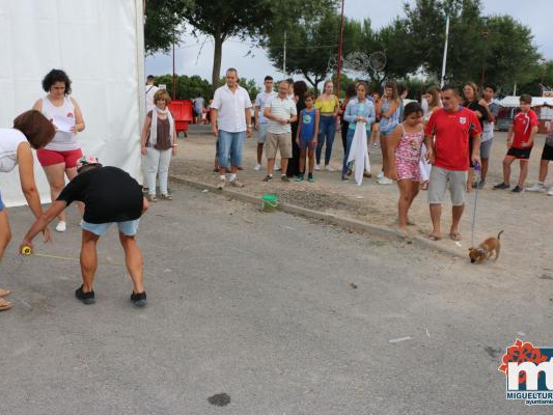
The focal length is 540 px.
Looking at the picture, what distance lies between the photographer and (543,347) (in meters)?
3.97

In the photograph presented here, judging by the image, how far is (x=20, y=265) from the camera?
5.34m

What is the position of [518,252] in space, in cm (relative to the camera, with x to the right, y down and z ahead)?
(283, 53, 635)

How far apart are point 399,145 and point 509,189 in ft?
15.0

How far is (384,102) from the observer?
989 cm

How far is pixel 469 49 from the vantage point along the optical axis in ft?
127

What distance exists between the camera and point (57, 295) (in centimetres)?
461

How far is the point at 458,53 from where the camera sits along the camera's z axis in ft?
128

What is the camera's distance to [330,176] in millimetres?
10918

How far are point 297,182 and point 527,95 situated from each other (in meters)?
4.61

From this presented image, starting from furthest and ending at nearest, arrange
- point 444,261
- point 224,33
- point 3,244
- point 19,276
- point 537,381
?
1. point 224,33
2. point 444,261
3. point 19,276
4. point 3,244
5. point 537,381

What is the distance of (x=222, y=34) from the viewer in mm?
22591

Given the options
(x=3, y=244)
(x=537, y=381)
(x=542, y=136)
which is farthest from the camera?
(x=542, y=136)

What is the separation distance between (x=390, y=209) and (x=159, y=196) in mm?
3709

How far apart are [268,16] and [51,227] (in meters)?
16.9

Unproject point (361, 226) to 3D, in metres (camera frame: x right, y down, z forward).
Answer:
(1.12, 0.25, 7.13)

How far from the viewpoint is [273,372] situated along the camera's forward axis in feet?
11.4

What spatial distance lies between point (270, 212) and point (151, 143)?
209cm

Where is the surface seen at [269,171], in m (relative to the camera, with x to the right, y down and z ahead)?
(-0.14, -0.67, 10.05)

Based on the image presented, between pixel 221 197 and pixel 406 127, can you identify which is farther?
pixel 221 197

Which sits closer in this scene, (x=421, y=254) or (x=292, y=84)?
(x=421, y=254)

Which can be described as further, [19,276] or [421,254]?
[421,254]

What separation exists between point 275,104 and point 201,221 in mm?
3150
